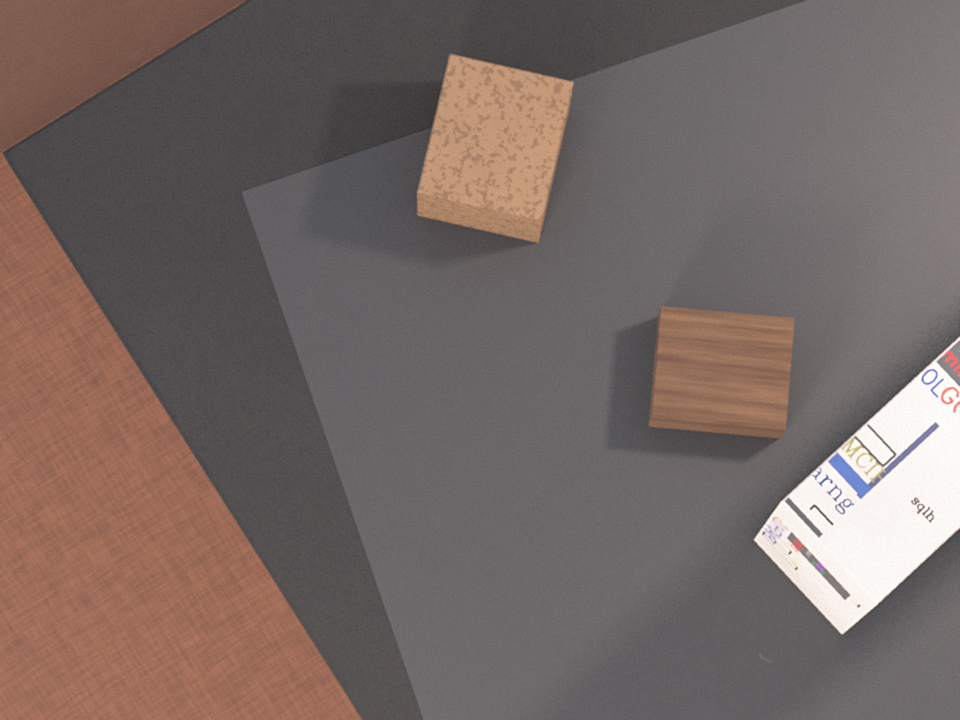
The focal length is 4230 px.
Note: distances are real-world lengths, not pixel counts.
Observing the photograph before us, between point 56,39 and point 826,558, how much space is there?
3.456 ft

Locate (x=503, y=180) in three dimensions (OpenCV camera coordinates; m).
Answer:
(0.011, -0.083, 1.949)

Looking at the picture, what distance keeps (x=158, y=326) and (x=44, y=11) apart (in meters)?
0.721

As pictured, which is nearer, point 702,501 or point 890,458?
point 890,458

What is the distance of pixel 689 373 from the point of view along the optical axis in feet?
6.450

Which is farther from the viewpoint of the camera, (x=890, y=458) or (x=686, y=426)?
(x=686, y=426)

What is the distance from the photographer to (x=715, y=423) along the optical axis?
77.28 inches

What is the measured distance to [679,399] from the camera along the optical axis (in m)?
1.964

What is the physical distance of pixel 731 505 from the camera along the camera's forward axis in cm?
198.8

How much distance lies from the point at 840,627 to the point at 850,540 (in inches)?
5.90

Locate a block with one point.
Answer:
(721, 372)

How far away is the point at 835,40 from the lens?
2022 mm

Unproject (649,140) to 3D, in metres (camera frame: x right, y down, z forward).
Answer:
(0.081, -0.105, 2.014)

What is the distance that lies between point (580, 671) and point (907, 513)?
0.219 m

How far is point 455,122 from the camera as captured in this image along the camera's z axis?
195.2 cm

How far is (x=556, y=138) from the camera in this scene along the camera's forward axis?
1.952m

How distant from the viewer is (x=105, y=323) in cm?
293.2
